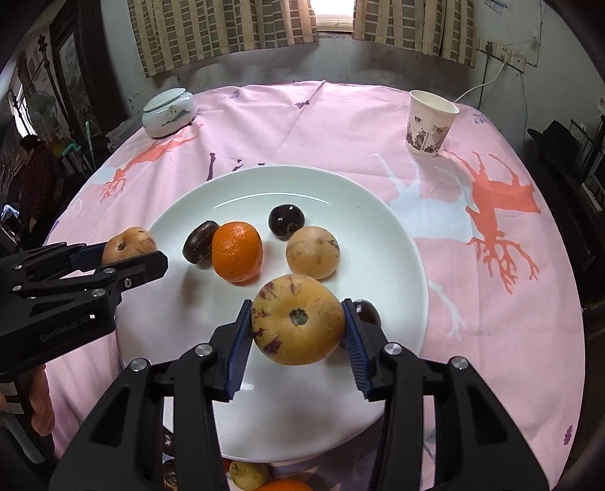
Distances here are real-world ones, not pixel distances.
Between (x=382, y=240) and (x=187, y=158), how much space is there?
324 millimetres

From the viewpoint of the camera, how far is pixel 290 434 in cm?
11.3

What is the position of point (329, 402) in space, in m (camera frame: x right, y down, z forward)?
(0.020, 0.104, 0.129)

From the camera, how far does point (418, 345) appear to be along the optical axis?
0.403ft

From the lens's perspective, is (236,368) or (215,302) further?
(215,302)

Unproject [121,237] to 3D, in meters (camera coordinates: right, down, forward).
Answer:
(-0.127, -0.006, 0.130)

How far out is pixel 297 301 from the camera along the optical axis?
10.4 centimetres

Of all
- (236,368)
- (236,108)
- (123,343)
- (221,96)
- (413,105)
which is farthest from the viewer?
(221,96)

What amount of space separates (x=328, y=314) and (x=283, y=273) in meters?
0.10

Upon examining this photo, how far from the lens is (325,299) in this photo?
0.10m

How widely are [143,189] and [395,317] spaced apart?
0.38 metres

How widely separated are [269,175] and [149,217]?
0.16 m

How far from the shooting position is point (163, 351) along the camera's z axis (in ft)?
0.51

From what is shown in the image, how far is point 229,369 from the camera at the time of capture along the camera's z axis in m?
0.07

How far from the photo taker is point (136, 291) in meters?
0.17

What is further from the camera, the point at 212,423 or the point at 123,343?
the point at 123,343

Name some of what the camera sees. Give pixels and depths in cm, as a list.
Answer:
- tan round fruit (312, 252): 16.6 cm
- paper cup (429, 124): 23.4 cm
- white plate (377, 234): 18.9 cm
- lidded ceramic jar (169, 112): 37.3 cm

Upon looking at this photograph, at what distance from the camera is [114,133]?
26.95 inches
